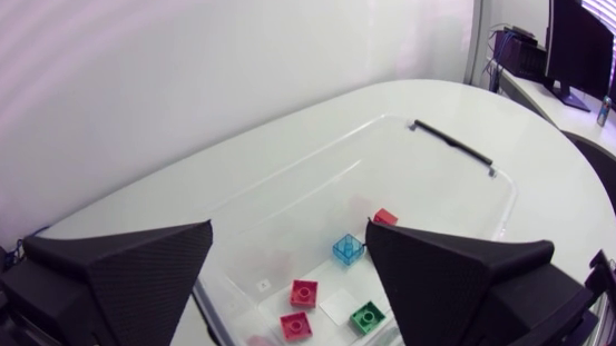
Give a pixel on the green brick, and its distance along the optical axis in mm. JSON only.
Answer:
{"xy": [367, 315], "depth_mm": 263}

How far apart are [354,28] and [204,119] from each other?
496 millimetres

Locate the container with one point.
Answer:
(432, 181)

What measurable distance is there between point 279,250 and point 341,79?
602 mm

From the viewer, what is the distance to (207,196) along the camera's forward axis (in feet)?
1.494

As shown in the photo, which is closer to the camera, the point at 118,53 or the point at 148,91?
the point at 118,53

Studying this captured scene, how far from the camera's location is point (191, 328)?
26.7 centimetres

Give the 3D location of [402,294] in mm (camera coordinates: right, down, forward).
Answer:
(34, 43, 78)

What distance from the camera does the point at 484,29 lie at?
63.9cm

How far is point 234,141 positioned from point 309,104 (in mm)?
249

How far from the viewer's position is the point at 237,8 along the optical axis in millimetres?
442

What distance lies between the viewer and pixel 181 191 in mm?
466

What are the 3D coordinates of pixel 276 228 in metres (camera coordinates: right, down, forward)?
(-0.031, 0.057, 0.251)

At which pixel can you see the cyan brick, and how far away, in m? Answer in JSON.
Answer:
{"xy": [348, 248], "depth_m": 0.343}

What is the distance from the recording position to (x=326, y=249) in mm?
332

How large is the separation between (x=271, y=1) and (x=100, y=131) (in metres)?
0.479

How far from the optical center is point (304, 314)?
0.266m

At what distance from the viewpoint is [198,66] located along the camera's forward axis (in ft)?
1.532

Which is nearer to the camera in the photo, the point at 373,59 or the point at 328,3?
the point at 328,3

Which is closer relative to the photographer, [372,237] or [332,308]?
[372,237]
